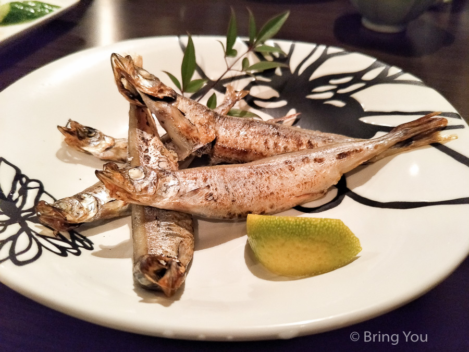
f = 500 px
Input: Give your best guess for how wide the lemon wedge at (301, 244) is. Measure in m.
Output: To grasp the lemon wedge at (301, 244), the gripper must open about 0.021 meters.
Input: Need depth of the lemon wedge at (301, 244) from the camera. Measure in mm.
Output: The lemon wedge at (301, 244) lies at roughly 177 millimeters from the camera.
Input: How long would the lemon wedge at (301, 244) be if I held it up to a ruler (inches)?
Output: The estimated length of the lemon wedge at (301, 244) is 1.6 inches.
